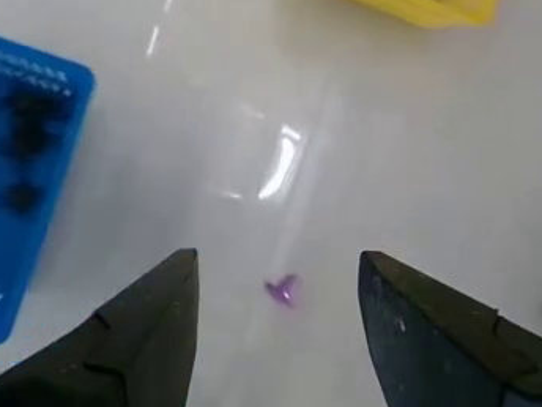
| closer to camera (the point at (x=347, y=197) vs the point at (x=2, y=119)) | point at (x=2, y=119) |
| true distance the point at (x=3, y=100) to the point at (x=2, y=119) (centimetres) | 1.2 |
| the point at (x=317, y=377) ↔ the point at (x=71, y=278) distance (centimetres) | 17.5 |
| farther from viewpoint the point at (x=317, y=377) vs the point at (x=3, y=100) | point at (x=317, y=377) |
| measured depth of the point at (x=348, y=238) (centimetres) | 35.2 |
| depth of the point at (x=71, y=278) (centimetres) | 31.5 |
